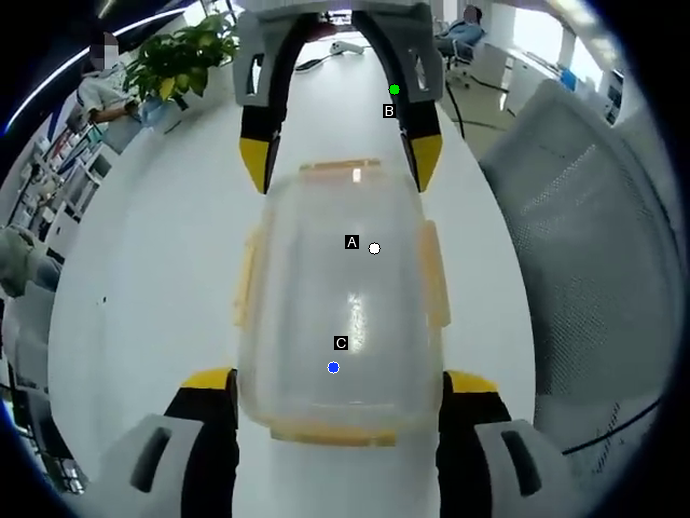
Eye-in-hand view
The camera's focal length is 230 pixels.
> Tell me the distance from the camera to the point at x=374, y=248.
17.3 cm
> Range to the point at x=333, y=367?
13.8 cm
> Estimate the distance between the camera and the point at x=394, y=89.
9.8 cm
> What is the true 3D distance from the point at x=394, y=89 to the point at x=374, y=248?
11.5 cm
